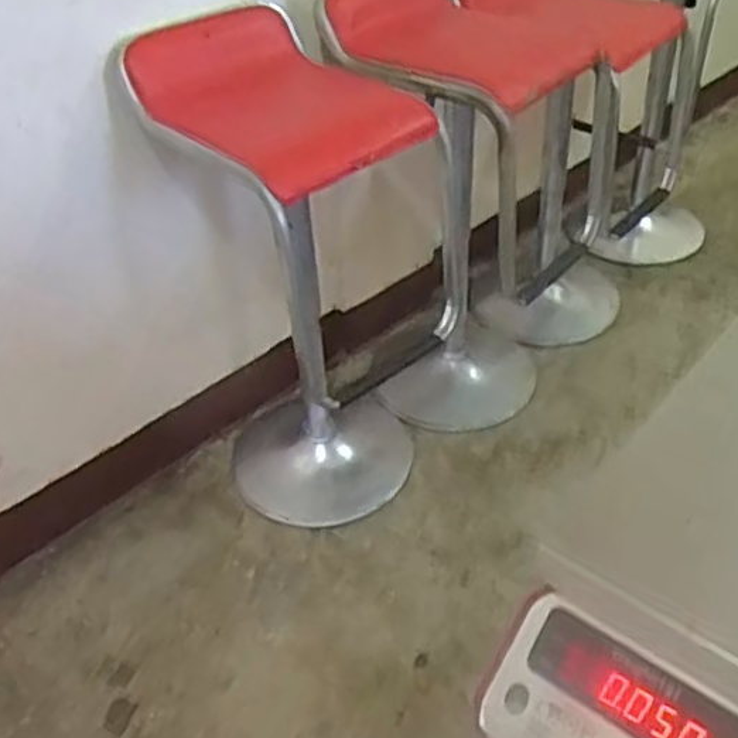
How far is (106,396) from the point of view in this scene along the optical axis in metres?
1.573

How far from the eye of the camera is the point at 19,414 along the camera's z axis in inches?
58.59

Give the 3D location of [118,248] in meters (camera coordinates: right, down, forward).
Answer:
(-0.462, -0.223, 1.514)

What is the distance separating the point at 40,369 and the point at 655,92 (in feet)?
5.664

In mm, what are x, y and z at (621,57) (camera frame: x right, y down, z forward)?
(513, -633, 1674)

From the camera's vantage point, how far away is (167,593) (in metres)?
1.486

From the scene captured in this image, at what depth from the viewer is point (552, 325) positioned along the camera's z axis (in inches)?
81.78

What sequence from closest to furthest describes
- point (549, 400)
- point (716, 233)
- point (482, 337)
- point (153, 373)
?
point (153, 373)
point (549, 400)
point (482, 337)
point (716, 233)

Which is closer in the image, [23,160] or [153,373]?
[23,160]

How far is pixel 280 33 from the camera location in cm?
145.2

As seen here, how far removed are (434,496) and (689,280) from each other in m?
1.086

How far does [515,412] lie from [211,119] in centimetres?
90.8

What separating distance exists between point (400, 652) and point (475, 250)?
108.2cm

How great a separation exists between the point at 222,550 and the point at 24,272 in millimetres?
615

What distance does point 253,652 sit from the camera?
1396mm

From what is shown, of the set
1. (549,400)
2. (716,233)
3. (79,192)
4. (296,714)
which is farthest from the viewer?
(716,233)

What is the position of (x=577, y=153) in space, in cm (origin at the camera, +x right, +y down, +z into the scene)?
(52.7, -54.4, 208.6)

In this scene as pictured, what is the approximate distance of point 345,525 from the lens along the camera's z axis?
1.613 meters

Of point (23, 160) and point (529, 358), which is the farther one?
point (529, 358)

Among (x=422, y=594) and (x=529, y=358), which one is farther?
(x=529, y=358)

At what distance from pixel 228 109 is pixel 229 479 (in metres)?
0.734

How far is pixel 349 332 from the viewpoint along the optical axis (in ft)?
6.623

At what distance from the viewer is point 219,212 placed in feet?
5.224
